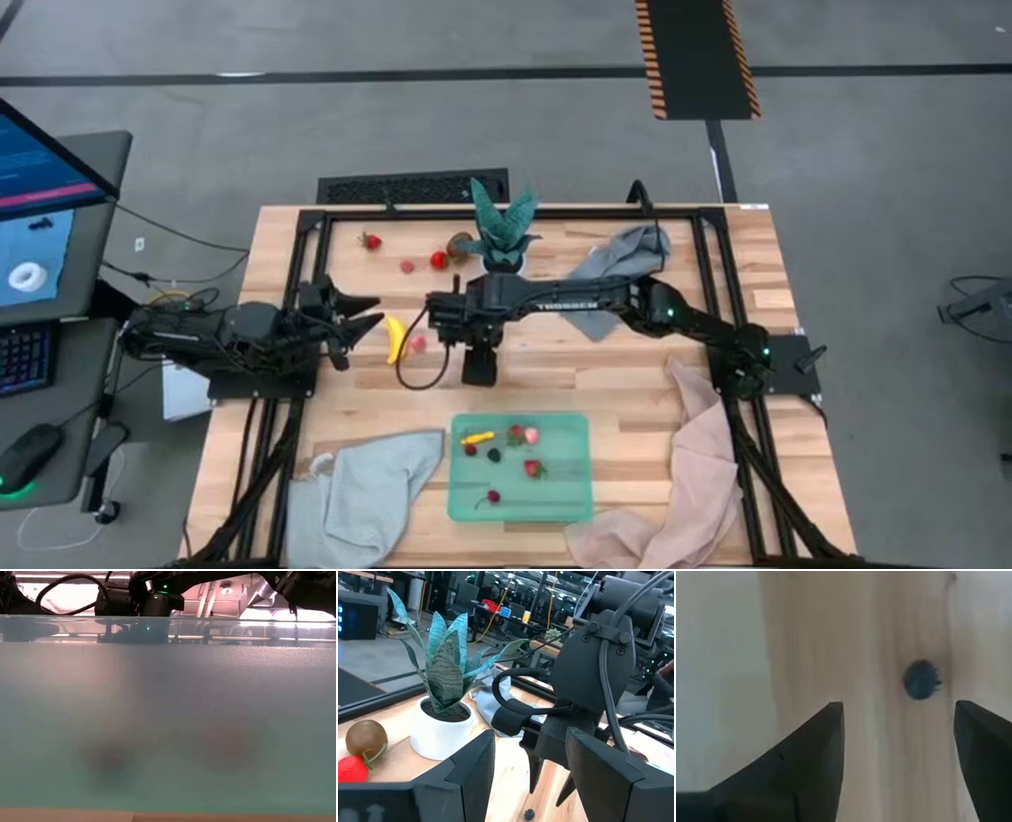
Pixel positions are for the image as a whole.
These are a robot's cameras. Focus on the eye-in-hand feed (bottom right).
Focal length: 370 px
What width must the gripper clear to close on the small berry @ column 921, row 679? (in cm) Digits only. 1.5
